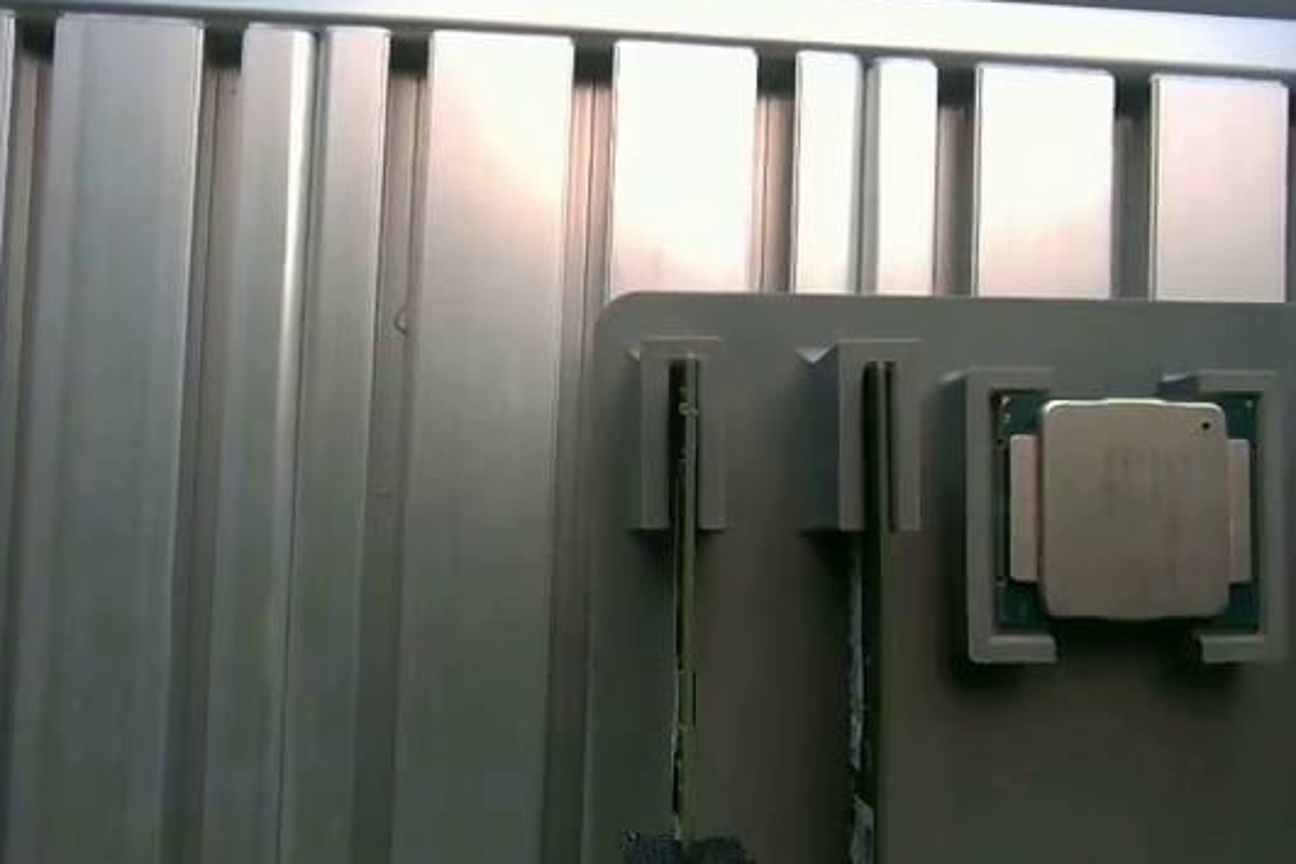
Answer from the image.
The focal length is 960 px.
The width across the square silver processor works out to 3.8cm.
